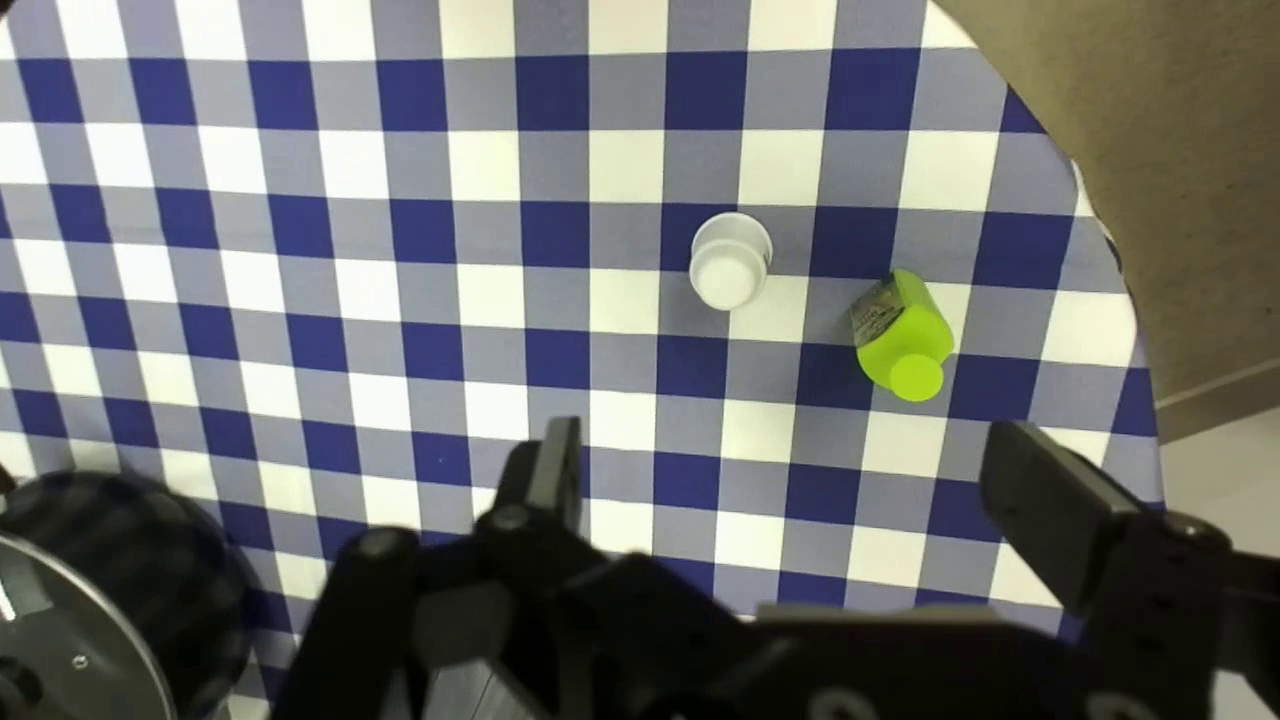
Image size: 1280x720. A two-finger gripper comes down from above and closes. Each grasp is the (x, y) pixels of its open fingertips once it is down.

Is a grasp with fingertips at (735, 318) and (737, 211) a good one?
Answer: Yes

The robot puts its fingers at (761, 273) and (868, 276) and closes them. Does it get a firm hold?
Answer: No

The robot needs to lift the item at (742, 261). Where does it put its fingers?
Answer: [[678, 247], [782, 284]]

